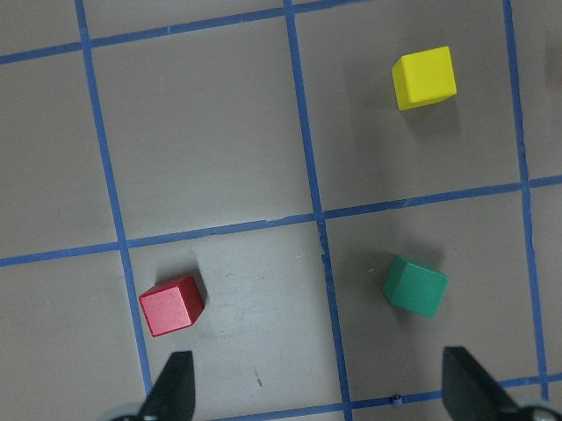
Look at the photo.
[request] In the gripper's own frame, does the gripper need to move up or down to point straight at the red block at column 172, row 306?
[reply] Down
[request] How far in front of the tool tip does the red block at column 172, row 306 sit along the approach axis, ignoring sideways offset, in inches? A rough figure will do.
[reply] Approx. 11 inches
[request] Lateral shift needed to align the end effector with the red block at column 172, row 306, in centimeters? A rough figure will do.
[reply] 13 centimeters to the left
